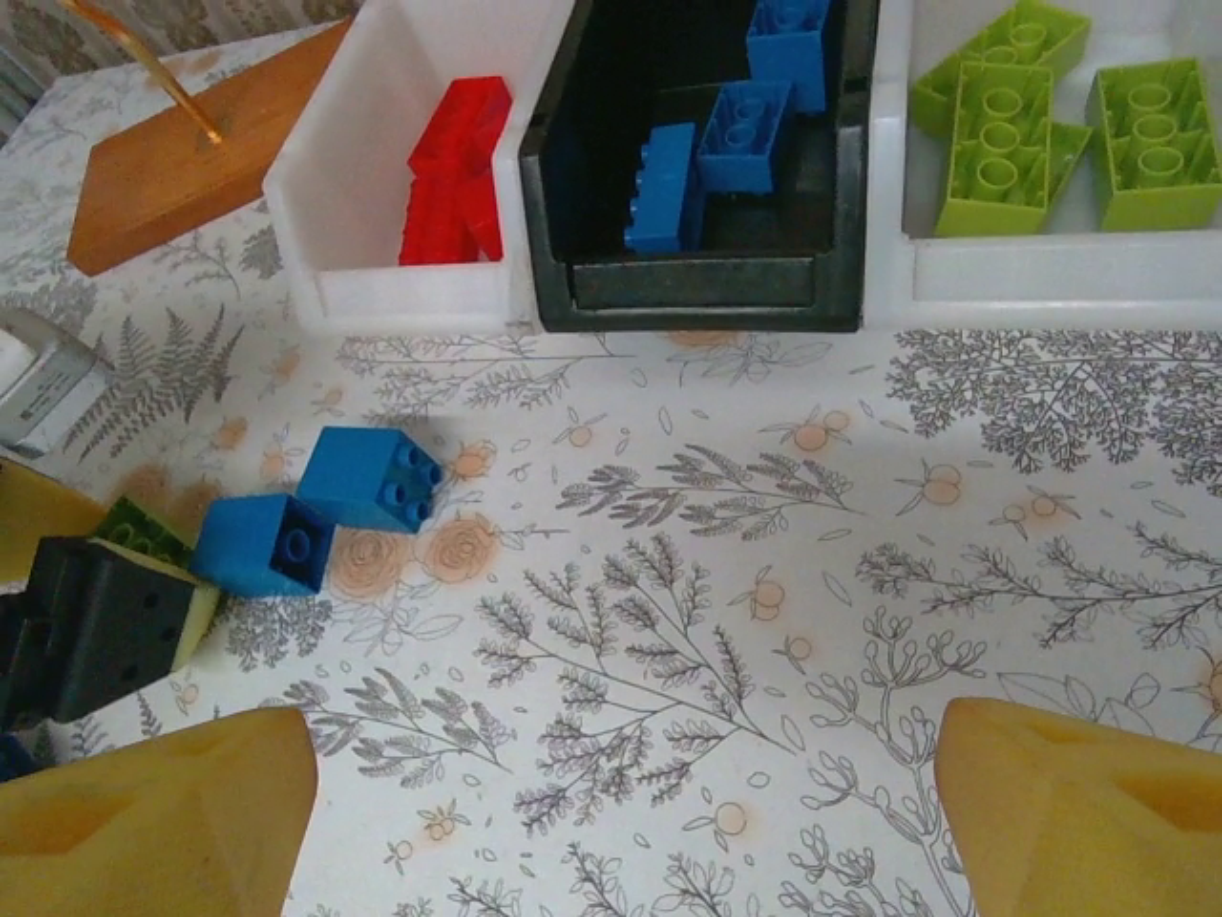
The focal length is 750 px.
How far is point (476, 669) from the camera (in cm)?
26.6
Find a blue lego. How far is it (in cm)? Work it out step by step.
Location: (264, 545)
Edges: (250, 597), (275, 495)
Span in pixels = sqrt((275 - 250)**2 + (597 - 495)**2) = 105 px
Actual span ~ 4.3 cm
Distance from the camera = focal length * actual span / span in pixels = 750 * 4.3 / 105 = 30.7 cm
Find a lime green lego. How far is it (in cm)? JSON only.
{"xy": [1156, 142], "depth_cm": 25.5}
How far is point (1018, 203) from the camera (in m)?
0.254
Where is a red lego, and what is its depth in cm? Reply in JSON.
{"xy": [478, 191], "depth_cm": 33.7}
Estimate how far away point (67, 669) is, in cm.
24.8
